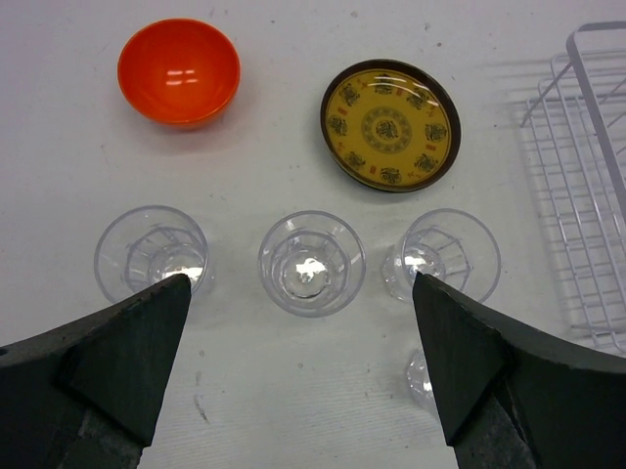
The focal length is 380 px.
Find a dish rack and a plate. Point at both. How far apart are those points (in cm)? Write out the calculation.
Dish rack: at (574, 119), depth ≈ 44.8 cm
Plate: at (389, 119), depth ≈ 40.8 cm
Offset across the image ≈ 22.9 cm
Depth offset = 44.8 − 40.8 = 4.0 cm
Distance = √(offset across the image² + depth offset²) = √(22.9² + 4.0²) = 23.2 cm
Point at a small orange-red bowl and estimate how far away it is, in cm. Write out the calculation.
Position in the image: (179, 68)
Edge pixels: (121, 52), (236, 90)
Size in the image = √((236 − 121)² + (90 − 52)²) = 121 px
Actual size ≈ 11.1 cm
Depth = focal length × actual size ÷ size in the image = 380 × 11.1 ÷ 121 = 34.9 cm
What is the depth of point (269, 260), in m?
0.351
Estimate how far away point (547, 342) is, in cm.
8.1
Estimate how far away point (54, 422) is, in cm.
7.5
